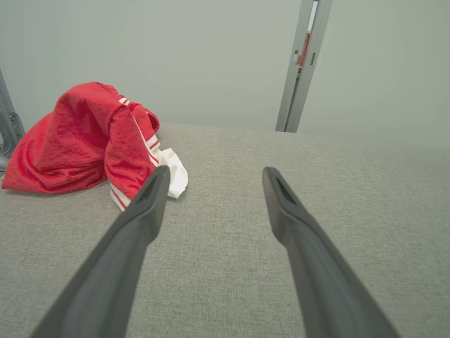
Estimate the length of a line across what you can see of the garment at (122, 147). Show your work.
Real span ≈ 20.0 cm
Endpoints: (28, 131), (179, 158)
Span in the image = sqrt((179 - 28)^2 + (158 - 131)^2) = 153 px
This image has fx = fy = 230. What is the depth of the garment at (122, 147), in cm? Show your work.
Depth = focal length * real span / span in the image = 230 * 20.0 / 153 = 30.1 cm
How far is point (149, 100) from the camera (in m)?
0.772
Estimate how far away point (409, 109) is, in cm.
71.9
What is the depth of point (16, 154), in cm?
28.5
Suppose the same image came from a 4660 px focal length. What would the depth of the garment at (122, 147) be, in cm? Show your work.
Depth = focal length * real span / span in the image = 4660 * 20.0 / 153 = 609.2 cm
